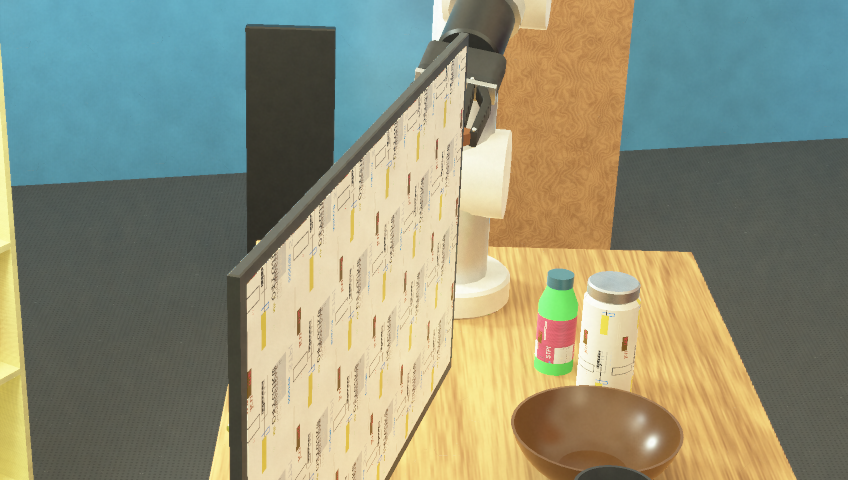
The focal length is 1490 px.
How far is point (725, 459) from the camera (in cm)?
152.3
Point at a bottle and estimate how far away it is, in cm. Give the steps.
Location: (556, 324)
Opposite edges: (552, 375), (561, 269)
Span in the image = sqrt((561 - 552)^2 + (375 - 269)^2) = 106 px
Actual span ≈ 12.2 cm
Distance from the camera = focal length * actual span / span in the image = 1490 * 12.2 / 106 = 171.5 cm
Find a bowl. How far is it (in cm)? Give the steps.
Location: (595, 431)
Opposite edges: (513, 432), (682, 432)
Span in the image = 682 - 513 = 169 px
Actual span ≈ 16.7 cm
Distance from the camera = focal length * actual span / span in the image = 1490 * 16.7 / 169 = 147.2 cm
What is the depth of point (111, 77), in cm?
455.3
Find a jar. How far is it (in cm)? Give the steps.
Location: (609, 331)
Opposite edges: (603, 385), (615, 271)
Span in the image = sqrt((615 - 603)^2 + (385 - 271)^2) = 115 px
Actual span ≈ 12.2 cm
Distance from the camera = focal length * actual span / span in the image = 1490 * 12.2 / 115 = 158.1 cm
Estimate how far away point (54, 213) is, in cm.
442.1
